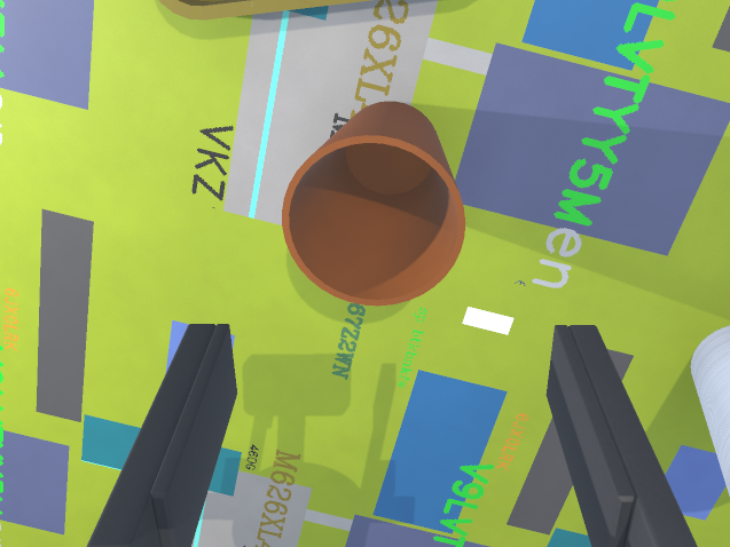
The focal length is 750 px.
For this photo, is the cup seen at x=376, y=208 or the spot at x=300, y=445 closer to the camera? the cup seen at x=376, y=208
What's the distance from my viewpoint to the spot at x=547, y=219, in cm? about 40.1 cm
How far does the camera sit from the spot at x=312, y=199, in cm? about 33.6 cm
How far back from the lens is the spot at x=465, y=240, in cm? about 41.1 cm
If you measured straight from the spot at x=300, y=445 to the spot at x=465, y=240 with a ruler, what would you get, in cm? about 17.9 cm
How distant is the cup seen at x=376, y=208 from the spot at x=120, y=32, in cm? about 15.6 cm
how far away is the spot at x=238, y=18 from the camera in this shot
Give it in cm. about 37.0 cm
